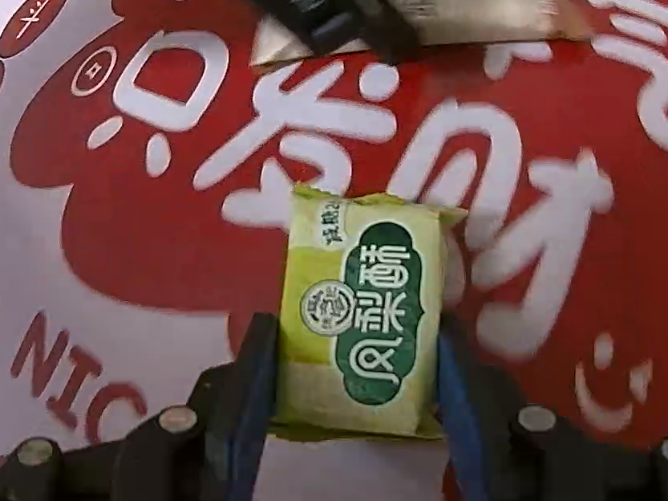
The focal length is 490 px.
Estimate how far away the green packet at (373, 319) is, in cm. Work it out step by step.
Actual size ~ 3.8 cm
Edges: (281, 309), (438, 326)
Size in pixels = sqrt((438 - 281)**2 + (326 - 309)**2) = 158 px
Distance = focal length * actual size / size in pixels = 490 * 3.8 / 158 = 11.8 cm
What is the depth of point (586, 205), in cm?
15.0
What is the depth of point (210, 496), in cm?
6.5
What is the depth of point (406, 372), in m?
0.109
